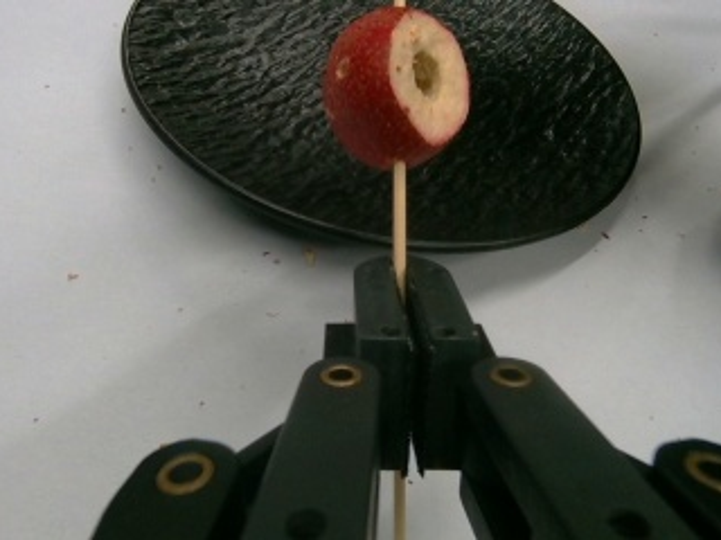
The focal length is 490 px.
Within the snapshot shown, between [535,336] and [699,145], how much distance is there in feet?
0.509

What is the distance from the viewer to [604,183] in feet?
0.575

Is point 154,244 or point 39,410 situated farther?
point 154,244

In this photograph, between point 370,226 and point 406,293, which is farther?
point 370,226

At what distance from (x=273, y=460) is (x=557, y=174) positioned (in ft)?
0.526

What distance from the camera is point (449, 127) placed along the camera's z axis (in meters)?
0.095

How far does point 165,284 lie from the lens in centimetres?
14.7

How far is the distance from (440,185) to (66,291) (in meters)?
0.124

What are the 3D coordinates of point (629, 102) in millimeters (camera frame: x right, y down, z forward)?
(113, -70, 207)

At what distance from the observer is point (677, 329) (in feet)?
0.558

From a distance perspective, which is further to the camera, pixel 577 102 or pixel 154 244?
pixel 577 102

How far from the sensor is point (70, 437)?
0.118m

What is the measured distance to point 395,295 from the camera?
9.2cm

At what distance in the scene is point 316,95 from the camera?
0.640 feet

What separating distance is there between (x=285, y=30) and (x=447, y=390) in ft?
0.628

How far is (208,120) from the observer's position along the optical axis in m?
0.165

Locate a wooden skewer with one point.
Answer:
[399, 212]

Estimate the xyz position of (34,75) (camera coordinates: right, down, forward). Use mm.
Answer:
(-129, -77, 189)
